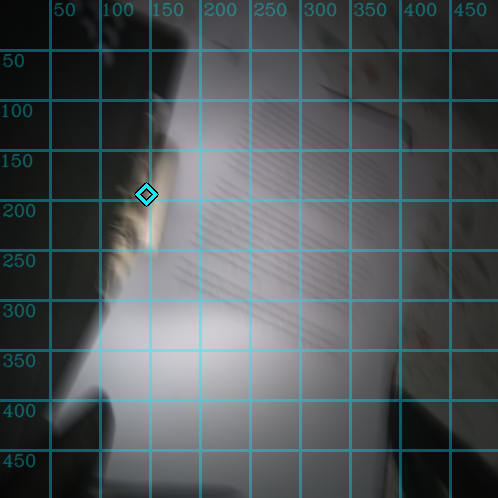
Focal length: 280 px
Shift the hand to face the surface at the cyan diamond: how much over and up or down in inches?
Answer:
Left 2.7 inches / up 1.3 inches.
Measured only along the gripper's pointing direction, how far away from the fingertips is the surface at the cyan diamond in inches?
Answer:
5.1 inches.
